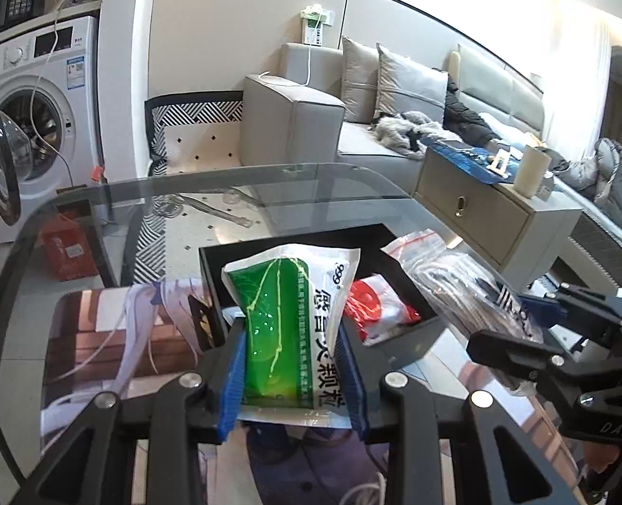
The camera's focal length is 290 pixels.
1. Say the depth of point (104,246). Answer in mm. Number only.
294
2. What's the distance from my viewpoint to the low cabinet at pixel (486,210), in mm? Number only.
691
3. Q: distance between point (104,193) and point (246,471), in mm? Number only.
457
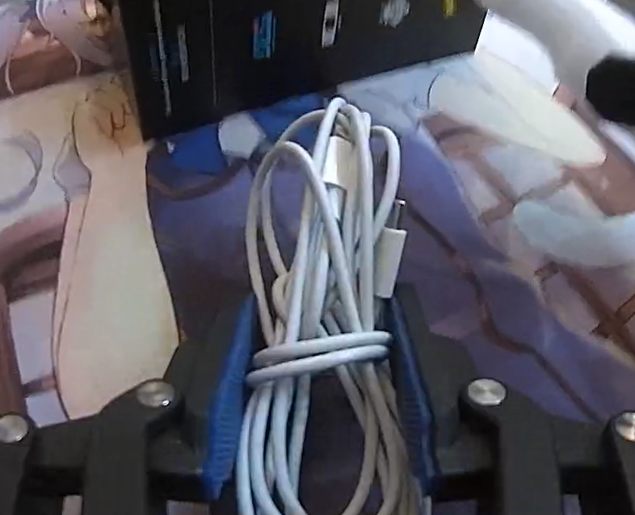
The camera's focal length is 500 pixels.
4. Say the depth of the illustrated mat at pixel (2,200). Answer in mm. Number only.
158
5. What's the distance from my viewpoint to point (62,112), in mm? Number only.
187
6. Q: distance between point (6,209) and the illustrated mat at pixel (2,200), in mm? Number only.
5
